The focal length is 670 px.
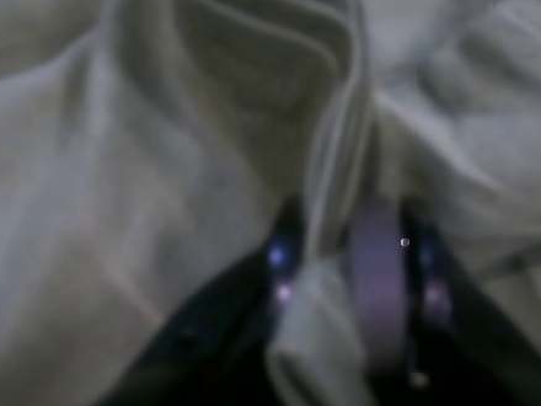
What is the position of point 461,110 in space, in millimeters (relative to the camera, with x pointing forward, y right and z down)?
(114, 33, -16)

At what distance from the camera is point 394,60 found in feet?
0.39

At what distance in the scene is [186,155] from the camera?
125mm

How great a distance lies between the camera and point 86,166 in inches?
5.06

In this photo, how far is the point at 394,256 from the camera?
91mm

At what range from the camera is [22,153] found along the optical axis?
0.14 metres

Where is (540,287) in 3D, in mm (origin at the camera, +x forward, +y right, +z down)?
(111, 47, 15)

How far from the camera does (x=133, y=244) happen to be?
123 millimetres

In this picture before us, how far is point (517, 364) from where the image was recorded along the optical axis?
7.0 centimetres

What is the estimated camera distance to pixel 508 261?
0.367 feet

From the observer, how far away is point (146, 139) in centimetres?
12.7

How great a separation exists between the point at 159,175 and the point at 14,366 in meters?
0.04

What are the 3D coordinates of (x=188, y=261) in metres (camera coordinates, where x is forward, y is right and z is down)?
(0.120, -0.014, 0.011)
